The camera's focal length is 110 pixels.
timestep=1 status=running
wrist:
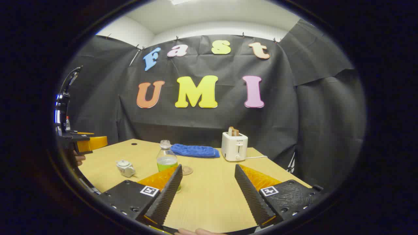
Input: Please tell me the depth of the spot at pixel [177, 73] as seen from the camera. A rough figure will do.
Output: 84 cm.
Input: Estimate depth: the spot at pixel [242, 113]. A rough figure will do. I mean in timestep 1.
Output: 77 cm.
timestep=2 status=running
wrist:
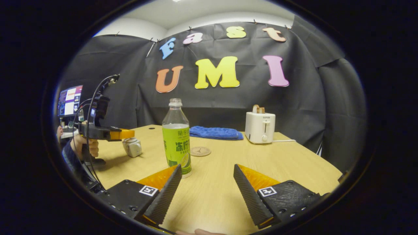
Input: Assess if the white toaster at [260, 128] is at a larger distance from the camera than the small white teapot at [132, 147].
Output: Yes.
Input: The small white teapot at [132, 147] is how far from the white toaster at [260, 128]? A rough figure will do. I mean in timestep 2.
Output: 54 cm.
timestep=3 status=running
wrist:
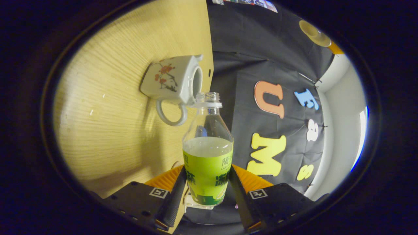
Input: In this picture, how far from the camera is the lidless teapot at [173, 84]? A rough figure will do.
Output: 9 cm.
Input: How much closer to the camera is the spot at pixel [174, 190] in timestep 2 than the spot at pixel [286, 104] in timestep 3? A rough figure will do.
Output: 64 cm.
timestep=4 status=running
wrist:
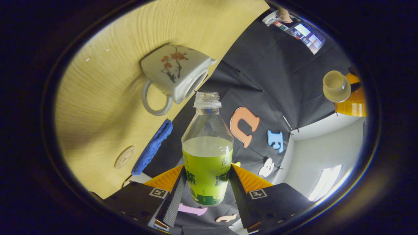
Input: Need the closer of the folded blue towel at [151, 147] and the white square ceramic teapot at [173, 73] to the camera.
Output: The white square ceramic teapot.
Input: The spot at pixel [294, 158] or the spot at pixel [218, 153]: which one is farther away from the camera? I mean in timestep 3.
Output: The spot at pixel [294, 158].
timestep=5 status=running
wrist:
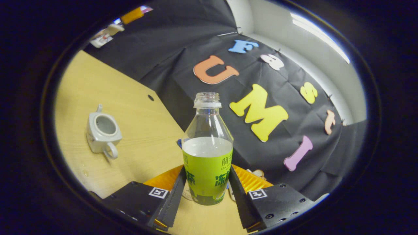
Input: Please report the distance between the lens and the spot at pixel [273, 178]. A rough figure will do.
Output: 51 cm.
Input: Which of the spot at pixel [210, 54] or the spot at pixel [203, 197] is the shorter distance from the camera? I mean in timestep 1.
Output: The spot at pixel [203, 197].
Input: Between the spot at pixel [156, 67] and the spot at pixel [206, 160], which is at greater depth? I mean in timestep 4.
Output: The spot at pixel [206, 160].
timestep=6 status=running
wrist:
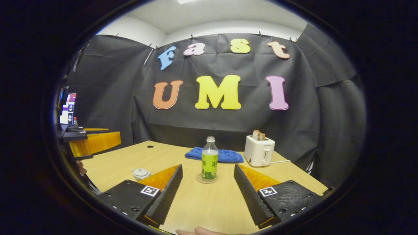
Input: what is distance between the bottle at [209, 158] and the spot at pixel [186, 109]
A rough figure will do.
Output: 58 cm.
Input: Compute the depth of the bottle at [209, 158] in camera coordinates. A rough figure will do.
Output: 35 cm.
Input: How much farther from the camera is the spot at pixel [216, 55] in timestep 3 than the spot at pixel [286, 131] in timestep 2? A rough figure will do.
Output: 15 cm.
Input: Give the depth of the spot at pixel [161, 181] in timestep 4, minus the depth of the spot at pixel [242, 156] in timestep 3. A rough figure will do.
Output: -53 cm.
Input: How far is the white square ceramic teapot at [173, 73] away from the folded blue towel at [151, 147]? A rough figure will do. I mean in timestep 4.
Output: 38 cm.
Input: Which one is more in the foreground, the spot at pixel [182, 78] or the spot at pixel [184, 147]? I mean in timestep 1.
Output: The spot at pixel [184, 147].
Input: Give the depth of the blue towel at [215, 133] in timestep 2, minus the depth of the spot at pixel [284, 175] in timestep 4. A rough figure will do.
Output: -97 cm.
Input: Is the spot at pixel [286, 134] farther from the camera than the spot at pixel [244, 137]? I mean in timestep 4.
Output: Yes.
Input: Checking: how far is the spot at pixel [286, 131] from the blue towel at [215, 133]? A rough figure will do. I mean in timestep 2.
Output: 52 cm.
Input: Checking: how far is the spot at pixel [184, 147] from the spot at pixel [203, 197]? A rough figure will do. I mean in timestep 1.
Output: 49 cm.
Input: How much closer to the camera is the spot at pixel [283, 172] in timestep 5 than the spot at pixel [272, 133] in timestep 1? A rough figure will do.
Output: 24 cm.
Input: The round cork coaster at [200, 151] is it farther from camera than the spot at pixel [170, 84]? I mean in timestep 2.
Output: No.
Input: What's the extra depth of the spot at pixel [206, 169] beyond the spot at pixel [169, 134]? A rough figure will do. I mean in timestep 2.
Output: 8 cm.
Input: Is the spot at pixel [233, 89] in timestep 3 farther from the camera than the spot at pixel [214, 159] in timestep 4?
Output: Yes.
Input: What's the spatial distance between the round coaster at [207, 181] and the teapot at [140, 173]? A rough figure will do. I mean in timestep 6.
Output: 26 cm.
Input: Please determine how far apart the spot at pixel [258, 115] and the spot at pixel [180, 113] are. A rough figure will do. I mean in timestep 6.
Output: 61 cm.
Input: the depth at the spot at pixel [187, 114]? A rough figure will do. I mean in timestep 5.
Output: 68 cm.
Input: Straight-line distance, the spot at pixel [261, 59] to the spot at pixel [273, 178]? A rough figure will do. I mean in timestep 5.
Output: 114 cm.
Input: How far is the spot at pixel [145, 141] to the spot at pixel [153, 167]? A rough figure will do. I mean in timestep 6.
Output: 66 cm.
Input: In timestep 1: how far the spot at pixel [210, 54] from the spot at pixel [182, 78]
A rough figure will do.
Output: 40 cm.
